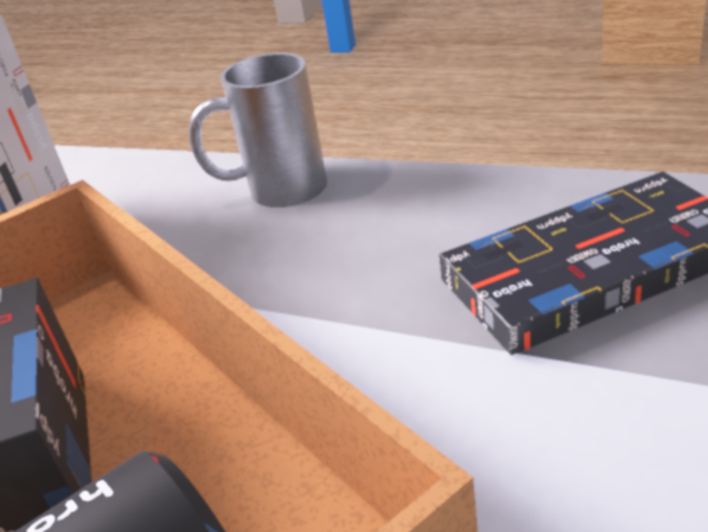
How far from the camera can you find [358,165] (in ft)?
2.240

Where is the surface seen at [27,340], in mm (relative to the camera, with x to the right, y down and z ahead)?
(-167, 38, 405)

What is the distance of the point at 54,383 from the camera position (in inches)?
16.21

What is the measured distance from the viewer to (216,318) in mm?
439

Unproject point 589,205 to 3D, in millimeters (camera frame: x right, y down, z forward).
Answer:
(162, -42, 535)

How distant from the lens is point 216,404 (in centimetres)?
46.0

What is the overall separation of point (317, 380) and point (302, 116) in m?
0.300

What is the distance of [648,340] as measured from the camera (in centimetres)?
45.8

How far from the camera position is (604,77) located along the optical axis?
2453 mm

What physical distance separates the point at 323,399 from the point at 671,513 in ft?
0.559

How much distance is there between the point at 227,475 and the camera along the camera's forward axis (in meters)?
0.415

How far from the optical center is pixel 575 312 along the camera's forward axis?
0.462m

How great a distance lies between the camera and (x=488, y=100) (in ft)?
7.980

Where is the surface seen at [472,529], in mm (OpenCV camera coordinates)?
(48, 108, 320)
